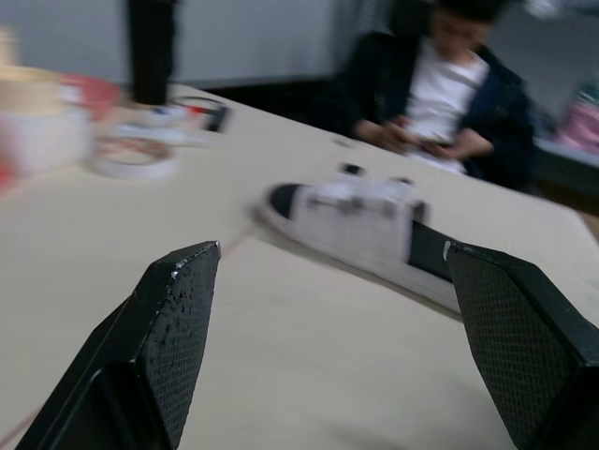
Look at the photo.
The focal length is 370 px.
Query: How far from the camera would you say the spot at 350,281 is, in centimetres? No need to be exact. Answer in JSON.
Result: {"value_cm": 33}
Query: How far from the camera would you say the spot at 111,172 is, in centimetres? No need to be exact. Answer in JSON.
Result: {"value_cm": 41}
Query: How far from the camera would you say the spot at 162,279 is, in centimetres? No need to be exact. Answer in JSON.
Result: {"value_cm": 7}
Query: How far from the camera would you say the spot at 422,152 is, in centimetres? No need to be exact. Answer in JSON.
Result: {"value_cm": 99}
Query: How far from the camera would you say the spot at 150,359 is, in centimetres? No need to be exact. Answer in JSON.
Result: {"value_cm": 6}
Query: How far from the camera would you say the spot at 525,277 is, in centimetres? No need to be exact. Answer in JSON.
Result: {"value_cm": 7}
